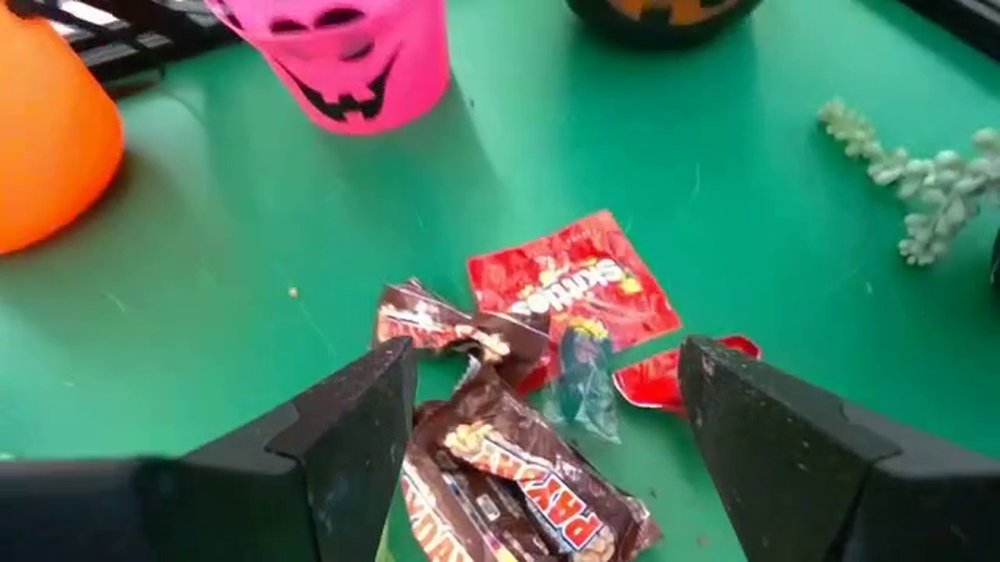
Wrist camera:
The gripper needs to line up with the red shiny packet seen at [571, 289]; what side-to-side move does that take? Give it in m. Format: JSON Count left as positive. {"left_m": -0.025}
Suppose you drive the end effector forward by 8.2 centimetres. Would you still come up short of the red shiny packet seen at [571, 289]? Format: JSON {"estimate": true}
